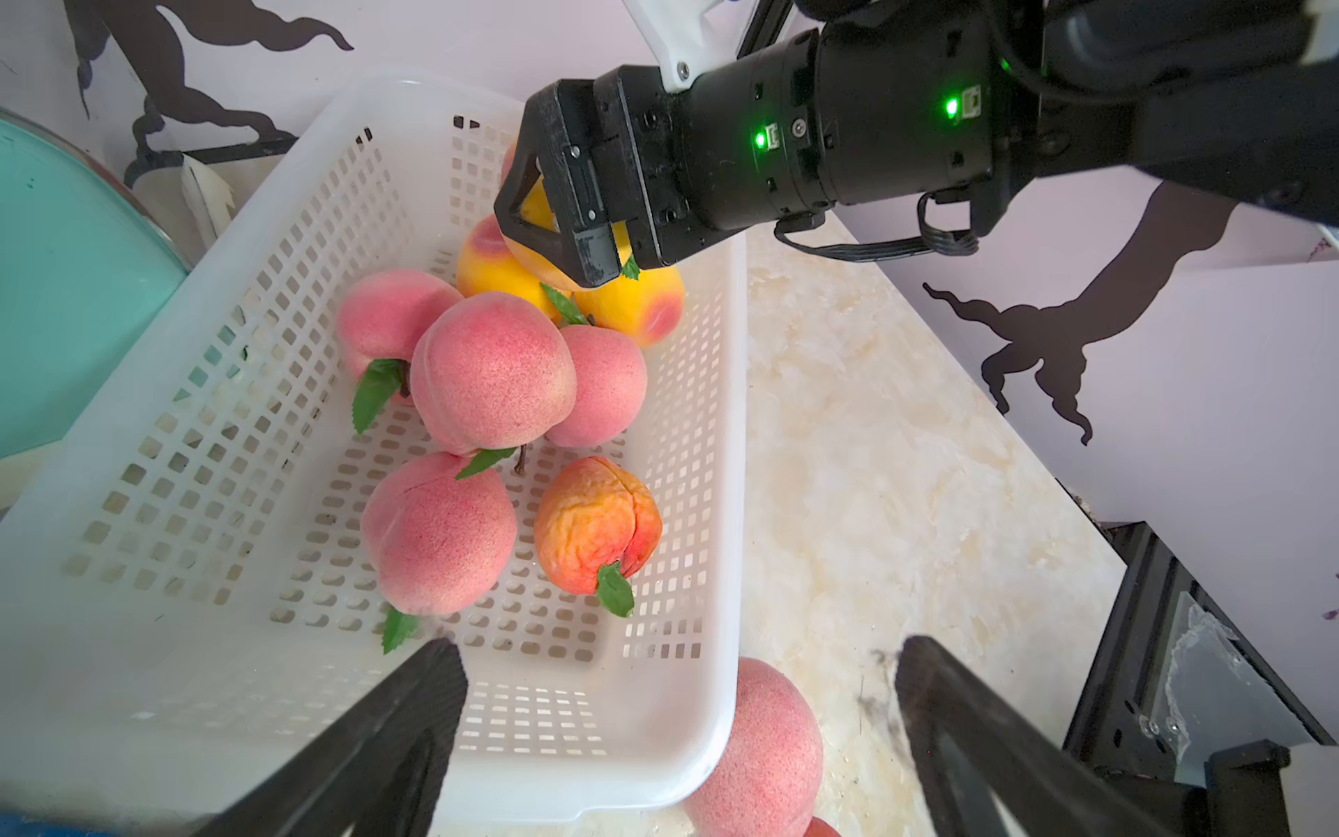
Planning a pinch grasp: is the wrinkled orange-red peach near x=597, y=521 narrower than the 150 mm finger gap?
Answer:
Yes
